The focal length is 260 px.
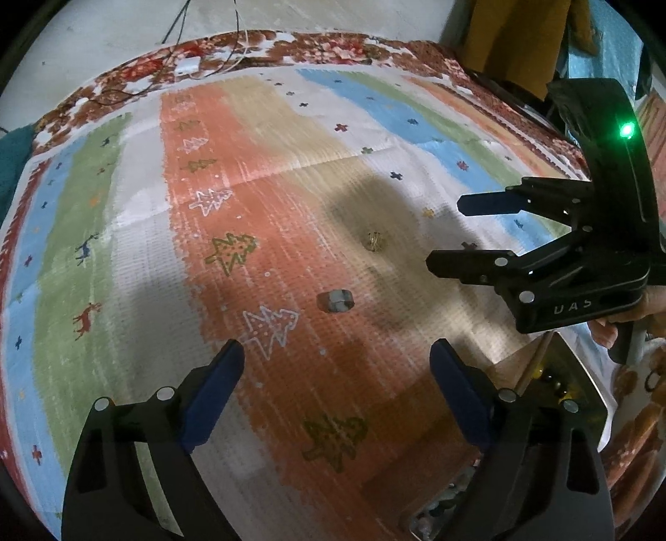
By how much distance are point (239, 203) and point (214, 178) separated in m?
0.052

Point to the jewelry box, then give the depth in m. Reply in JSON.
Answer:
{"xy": [545, 374], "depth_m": 0.123}

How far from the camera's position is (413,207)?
24.4 centimetres

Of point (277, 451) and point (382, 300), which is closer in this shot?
point (277, 451)

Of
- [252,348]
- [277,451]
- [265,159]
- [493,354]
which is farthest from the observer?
[265,159]

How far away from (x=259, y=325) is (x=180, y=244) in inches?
3.86

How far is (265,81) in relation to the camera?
1.310 feet

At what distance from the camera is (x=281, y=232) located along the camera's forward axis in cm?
20.0

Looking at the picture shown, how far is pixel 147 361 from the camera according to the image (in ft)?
0.416

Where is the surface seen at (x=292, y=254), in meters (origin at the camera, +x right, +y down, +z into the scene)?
(-0.034, -0.016, 0.190)

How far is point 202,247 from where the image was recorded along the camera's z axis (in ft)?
0.593

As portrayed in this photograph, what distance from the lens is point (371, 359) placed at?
0.157 metres

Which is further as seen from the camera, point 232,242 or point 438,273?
point 232,242

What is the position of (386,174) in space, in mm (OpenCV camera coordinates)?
(54, -111, 265)

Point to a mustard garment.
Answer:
[511, 37]

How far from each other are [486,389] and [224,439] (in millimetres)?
134

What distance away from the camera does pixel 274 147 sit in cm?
26.6

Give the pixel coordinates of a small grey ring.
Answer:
[334, 300]

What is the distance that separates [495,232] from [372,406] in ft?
0.759

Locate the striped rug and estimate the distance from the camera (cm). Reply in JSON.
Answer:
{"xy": [257, 257], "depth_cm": 18.4}

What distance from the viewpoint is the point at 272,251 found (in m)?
0.189

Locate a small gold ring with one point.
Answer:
[374, 240]
